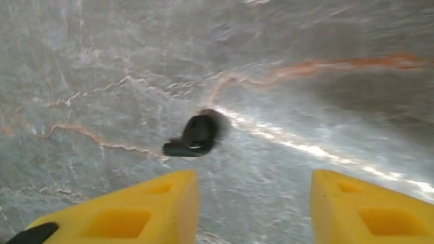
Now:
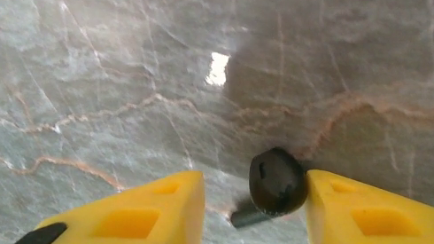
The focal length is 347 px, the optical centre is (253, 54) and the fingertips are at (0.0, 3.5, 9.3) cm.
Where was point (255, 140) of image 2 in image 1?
[179, 103]
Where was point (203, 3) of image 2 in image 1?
[153, 21]
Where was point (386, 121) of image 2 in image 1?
[243, 87]
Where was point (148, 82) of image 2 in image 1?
[123, 68]
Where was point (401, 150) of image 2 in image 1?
[252, 105]
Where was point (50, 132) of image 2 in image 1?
[64, 105]
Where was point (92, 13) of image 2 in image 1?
[96, 26]
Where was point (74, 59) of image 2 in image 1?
[84, 55]
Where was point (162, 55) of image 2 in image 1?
[132, 51]
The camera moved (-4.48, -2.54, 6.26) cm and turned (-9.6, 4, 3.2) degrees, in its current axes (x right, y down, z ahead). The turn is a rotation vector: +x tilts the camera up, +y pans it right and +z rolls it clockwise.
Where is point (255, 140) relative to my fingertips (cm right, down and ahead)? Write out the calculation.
Match in image 1: (179, 103)
Lens distortion: small
Without the rotation = (179, 103) rotated by (9.6, -4, -3.2) degrees = (155, 50)
Parallax in x = 155 - 255 = -100 px
Pixels from centre = 155 - 253 = -98 px
Depth = (focal length * move right - pixels from centre * move ahead) / parallax = (347 * (-4.48) - (-98) * 6.26) / (-100) = (-1554.56 - (-613.48)) / (-100) = -941.08 / (-100) = 9.4 cm
Right of the camera = (x - centre x) * depth / focal length = (255 - 253) * 9.4 / 347 = 0.1 cm
Down from the camera = (y - centre y) * depth / focal length = (140 - 54) * 9.4 / 347 = 2.3 cm
From the fingertips = (right, down, depth) - fingertips = (0.1, 2.3, 9.4) - (0.0, 3.5, 9.3) = (0.1, -1.2, 0.1) cm
Would the fingertips close on that exact spot? maybe
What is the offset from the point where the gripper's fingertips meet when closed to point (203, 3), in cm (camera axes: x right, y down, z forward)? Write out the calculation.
Match in image 1: (153, 21)
Lens distortion: small
Without the rotation = (153, 21) rotated by (9.6, -4, -3.2) degrees = (119, -34)
Parallax in x = 119 - 203 = -84 px
Pixels from centre = 119 - 253 = -134 px
Depth = (focal length * move right - pixels from centre * move ahead) / parallax = (347 * (-4.48) - (-134) * 6.26) / (-84) = (-1554.56 - (-838.84)) / (-84) = -715.72 / (-84) = 8.5 cm
Right of the camera = (x - centre x) * depth / focal length = (203 - 253) * 8.5 / 347 = -1.2 cm
Down from the camera = (y - centre y) * depth / focal length = (3 - 54) * 8.5 / 347 = -1.2 cm
From the fingertips = (right, down, depth) - fingertips = (-1.2, -1.2, 8.5) - (0.0, 3.5, 9.3) = (-1.2, -4.7, -0.8) cm
Would the fingertips close on that exact spot? no
